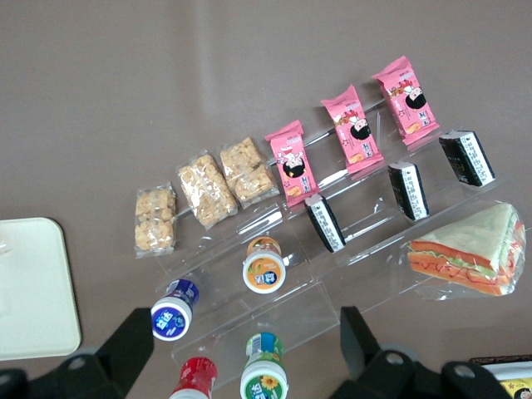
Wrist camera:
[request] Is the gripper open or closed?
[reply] Open
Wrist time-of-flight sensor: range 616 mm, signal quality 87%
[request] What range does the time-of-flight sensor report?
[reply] 616 mm
[request] how do i move the hand so it points straight at the point @ 265,374, left/right and up/down
Give it in centimeters.
[reply] right 0.4 and down 17.2
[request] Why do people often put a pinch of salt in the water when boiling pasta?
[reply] The salt seasons the pasta as it cooks.
[request] Would the point @ 265,374 remain out ahead of the end effector after it moves 40 cm forward? Yes or no?
[reply] no
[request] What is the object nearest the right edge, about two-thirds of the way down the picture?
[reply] It is a triangular sandwich in clear plastic wrapping.
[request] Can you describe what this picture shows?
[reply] Packaged snacks, small bottles and a wrapped sandwich are laid out on and around a clear plastic tray on a grey-brown surface, with black gripper fingers at the bottom.
